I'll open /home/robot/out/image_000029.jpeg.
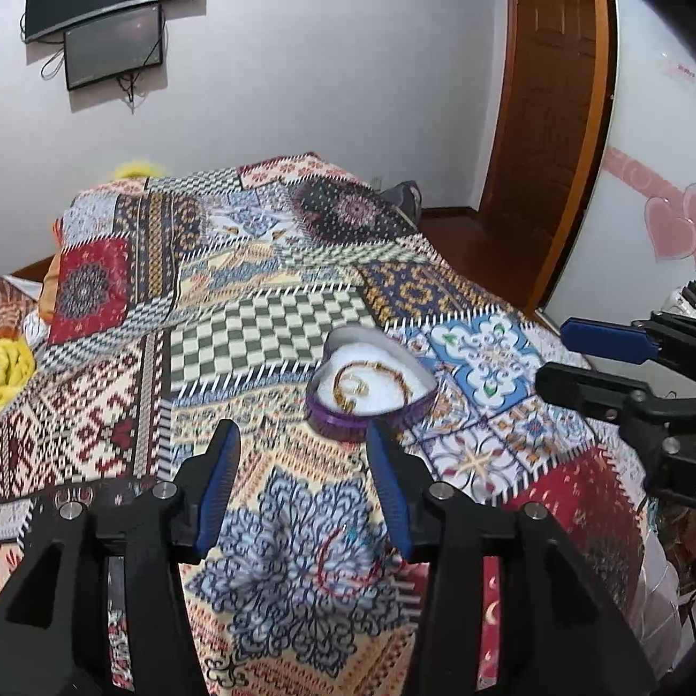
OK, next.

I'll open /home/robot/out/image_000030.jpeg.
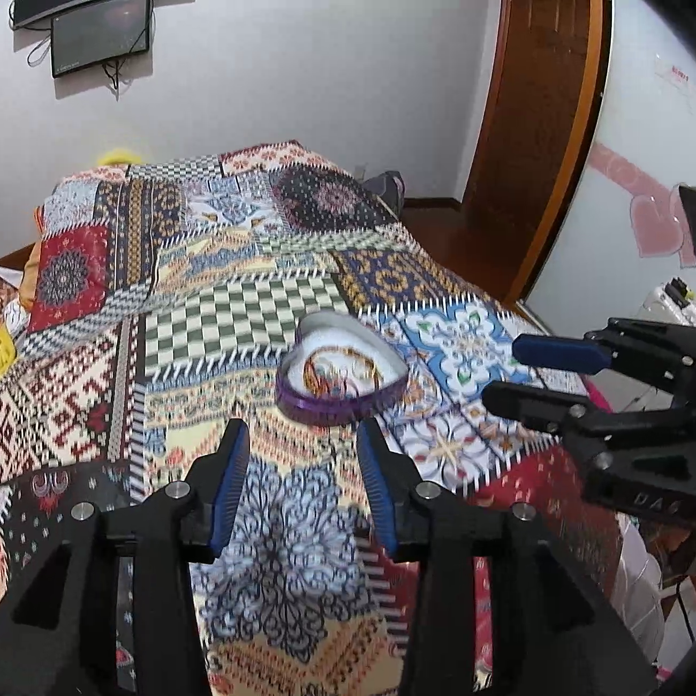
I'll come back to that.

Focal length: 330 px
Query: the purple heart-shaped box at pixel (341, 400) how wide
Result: About 3.6 inches
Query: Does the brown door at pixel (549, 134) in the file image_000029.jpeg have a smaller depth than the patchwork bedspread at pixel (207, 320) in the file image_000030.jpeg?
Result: No
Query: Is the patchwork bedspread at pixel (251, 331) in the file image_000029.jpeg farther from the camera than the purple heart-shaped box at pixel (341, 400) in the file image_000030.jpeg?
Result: Yes
